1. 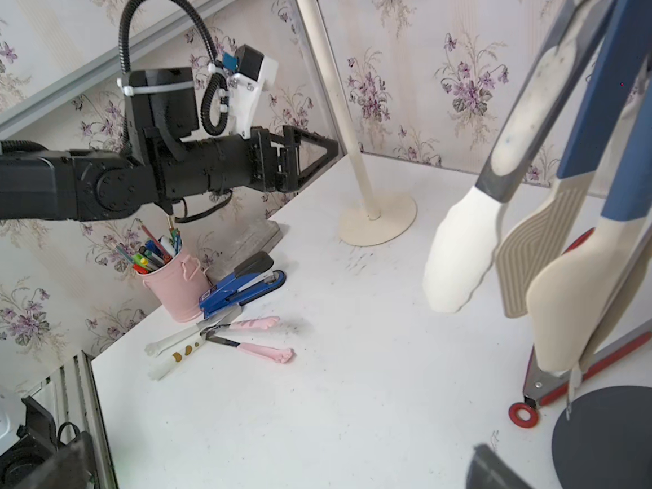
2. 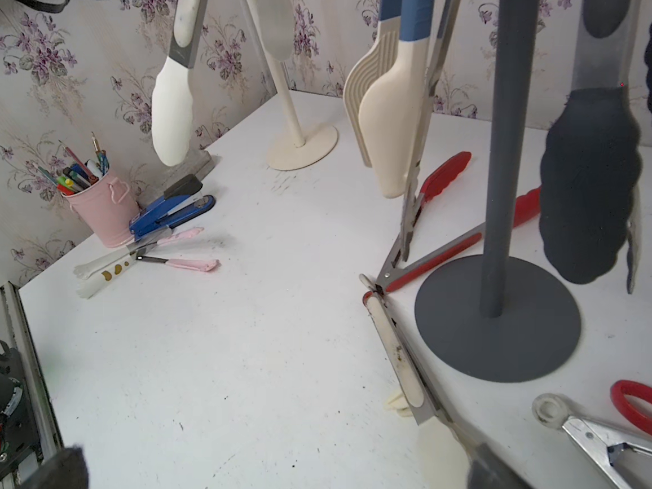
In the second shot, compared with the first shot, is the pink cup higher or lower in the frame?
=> higher
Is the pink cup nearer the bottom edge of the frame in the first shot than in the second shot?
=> yes
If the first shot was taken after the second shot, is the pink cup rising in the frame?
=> no
